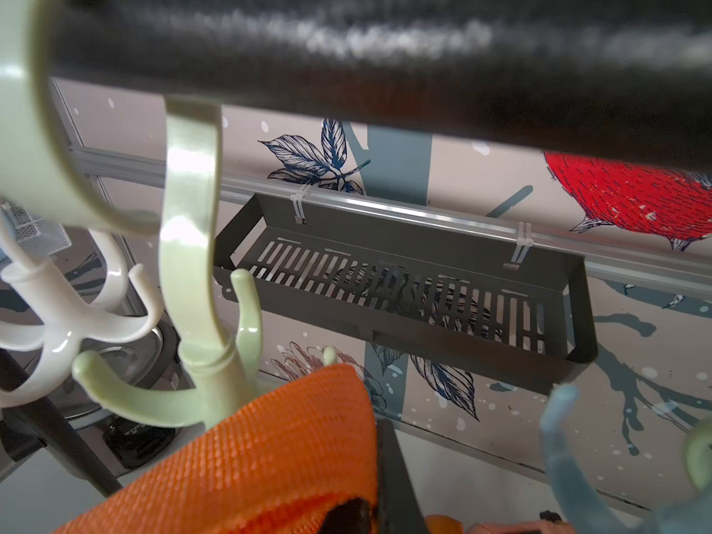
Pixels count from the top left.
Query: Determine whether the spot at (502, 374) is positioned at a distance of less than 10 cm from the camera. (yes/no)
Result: No.
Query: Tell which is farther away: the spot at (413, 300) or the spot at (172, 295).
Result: The more distant is the spot at (413, 300).
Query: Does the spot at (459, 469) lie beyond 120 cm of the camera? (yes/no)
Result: No.
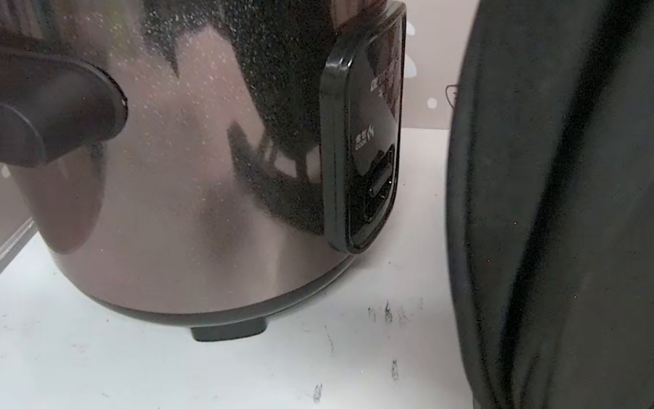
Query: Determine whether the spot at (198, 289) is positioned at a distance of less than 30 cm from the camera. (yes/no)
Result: Yes.
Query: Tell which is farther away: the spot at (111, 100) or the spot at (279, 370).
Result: The more distant is the spot at (279, 370).
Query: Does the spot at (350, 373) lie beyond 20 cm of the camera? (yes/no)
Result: Yes.
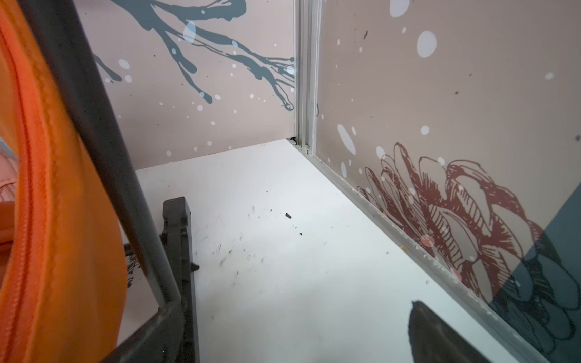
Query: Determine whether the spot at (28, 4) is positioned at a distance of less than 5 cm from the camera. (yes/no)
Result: No.
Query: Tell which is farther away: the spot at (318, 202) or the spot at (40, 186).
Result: The more distant is the spot at (318, 202).
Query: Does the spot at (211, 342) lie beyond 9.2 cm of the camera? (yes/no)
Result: Yes.
